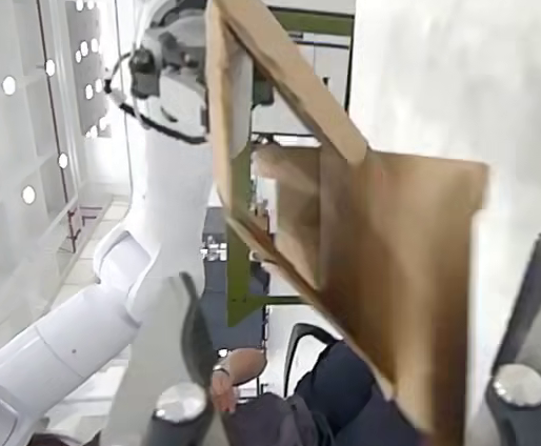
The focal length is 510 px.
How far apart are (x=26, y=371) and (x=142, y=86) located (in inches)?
17.12

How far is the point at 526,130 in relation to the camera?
0.894ft

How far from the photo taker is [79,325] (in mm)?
617

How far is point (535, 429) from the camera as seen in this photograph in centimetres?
6.7

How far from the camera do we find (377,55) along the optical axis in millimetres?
591

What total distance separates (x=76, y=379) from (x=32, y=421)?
7.1cm

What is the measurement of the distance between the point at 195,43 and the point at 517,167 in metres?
0.21

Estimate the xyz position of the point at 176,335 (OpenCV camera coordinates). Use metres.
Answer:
(-0.019, 0.022, 0.103)

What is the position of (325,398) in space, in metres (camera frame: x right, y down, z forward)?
(0.099, 0.341, 0.961)

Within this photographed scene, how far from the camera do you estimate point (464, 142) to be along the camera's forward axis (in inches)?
14.12

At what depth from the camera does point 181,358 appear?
9.7 cm

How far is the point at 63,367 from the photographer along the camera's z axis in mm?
616

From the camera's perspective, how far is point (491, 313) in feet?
1.04

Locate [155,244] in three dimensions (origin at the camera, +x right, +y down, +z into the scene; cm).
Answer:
(-12.4, 2.3, 56.8)

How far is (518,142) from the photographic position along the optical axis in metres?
0.28
